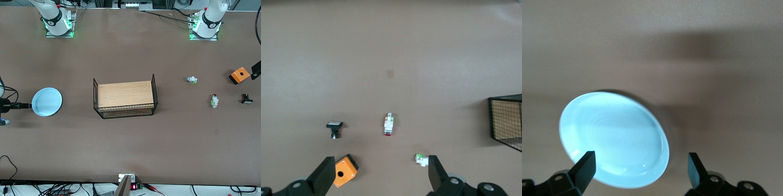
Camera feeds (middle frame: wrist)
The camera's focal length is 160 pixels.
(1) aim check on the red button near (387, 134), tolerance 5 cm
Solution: No.
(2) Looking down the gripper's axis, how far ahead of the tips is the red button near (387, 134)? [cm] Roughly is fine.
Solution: ~41 cm.
